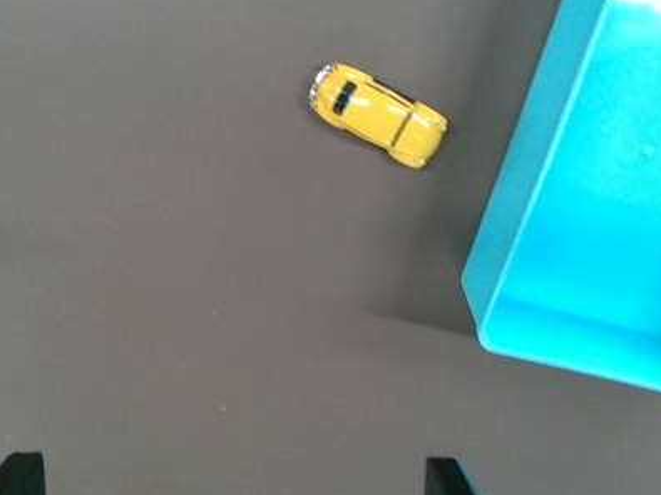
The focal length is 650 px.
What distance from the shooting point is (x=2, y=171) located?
0.52 meters

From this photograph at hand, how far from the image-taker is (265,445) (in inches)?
24.16

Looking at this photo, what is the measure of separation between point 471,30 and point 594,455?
414 mm

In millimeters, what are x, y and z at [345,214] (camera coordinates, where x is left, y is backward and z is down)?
(-12, -548, -28)

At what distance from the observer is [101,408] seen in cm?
59.2

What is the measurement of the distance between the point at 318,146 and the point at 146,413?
0.30m

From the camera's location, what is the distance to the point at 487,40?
51.1 centimetres

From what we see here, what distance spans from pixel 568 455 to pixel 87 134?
0.53 metres

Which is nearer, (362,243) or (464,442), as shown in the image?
(362,243)

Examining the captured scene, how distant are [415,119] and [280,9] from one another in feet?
0.44

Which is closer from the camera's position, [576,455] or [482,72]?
[482,72]

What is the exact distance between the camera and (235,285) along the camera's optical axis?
0.56m

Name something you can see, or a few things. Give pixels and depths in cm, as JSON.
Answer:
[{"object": "turquoise bin", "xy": [519, 178], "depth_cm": 47.7}, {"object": "yellow beetle car", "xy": [379, 114], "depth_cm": 49.6}]

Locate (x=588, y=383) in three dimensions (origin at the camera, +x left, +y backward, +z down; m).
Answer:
(-0.235, -0.612, 0.125)

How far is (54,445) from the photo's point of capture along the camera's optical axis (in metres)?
0.60

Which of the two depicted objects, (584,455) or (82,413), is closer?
(82,413)

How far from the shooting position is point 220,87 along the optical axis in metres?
0.51

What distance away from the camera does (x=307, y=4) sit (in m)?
0.49
